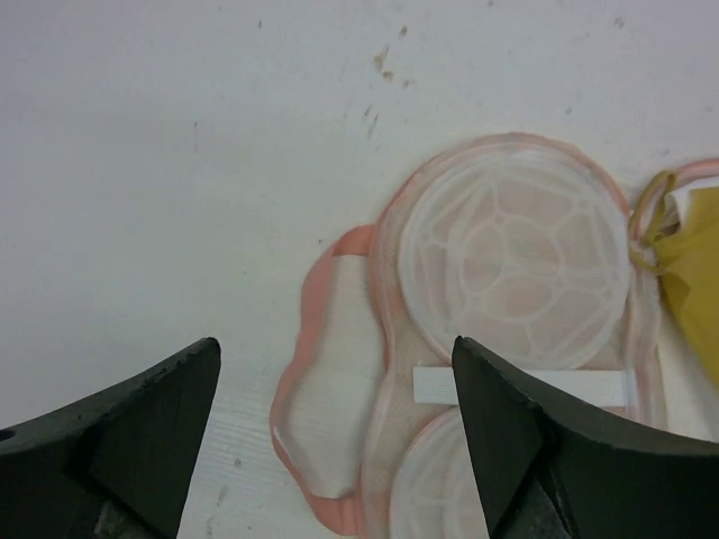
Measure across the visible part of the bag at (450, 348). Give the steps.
True size ≈ 26.7 cm
Edge pixels: (277, 451), (627, 245)
Size in the image = sqrt((627 - 277)^2 + (451 - 245)^2) = 406 px
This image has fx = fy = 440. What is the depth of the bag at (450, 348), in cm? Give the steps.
Distance = focal length * true size / size in the image = 440 * 26.7 / 406 = 28.9 cm
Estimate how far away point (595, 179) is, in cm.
29.6
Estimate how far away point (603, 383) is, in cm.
27.4
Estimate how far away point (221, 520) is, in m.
0.274
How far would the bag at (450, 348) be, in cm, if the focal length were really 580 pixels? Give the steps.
Distance = focal length * true size / size in the image = 580 * 26.7 / 406 = 38.1 cm
